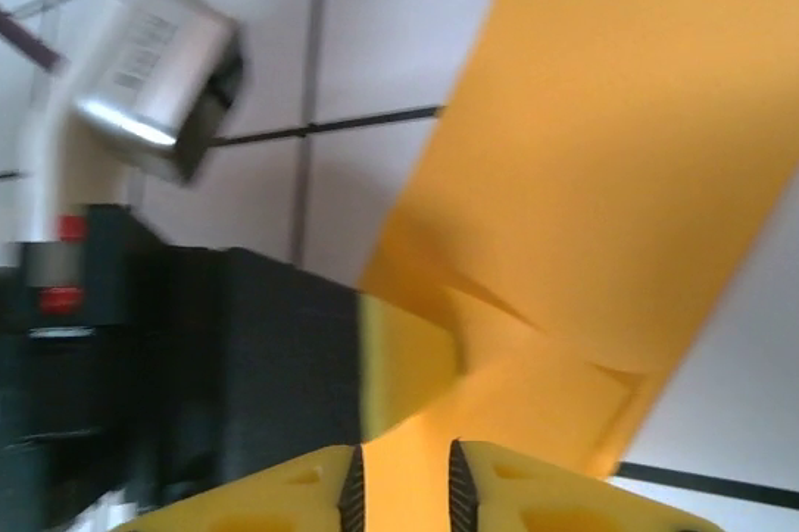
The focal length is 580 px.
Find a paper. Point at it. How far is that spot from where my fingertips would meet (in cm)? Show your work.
Where the fingertips would meet: pixel (408, 473), depth ≈ 9.3 cm
Paper: pixel (646, 91), depth ≈ 15.1 cm
Forward = object depth - fingertip depth = 15.1 - 9.3 = 5.8 cm
Right of the fingertips ≈ 6.4 cm
Down from the fingertips ≈ -7.8 cm
Total distance = √(forward² + right² + down²) = √(5.8² + 6.4² + (-7.8)²) = 11.6 cm
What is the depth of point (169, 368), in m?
0.14
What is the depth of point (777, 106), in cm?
13.5
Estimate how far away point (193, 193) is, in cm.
24.3
